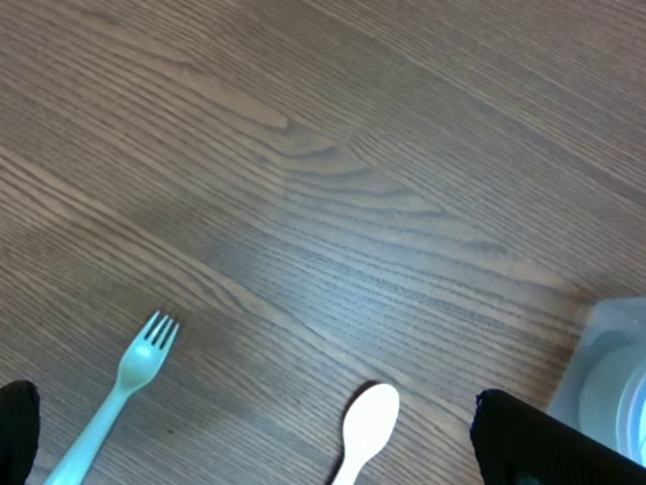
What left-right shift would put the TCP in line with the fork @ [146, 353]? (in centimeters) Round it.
Left: 8 centimeters.
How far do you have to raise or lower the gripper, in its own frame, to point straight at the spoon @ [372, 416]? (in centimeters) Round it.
Down: 17 centimeters.
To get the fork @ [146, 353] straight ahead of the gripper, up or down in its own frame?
Down.
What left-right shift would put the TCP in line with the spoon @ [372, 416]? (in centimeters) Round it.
Right: 8 centimeters.
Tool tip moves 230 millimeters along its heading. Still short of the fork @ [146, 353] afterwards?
Nope.
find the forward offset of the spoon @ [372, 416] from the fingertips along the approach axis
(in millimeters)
152 millimeters.
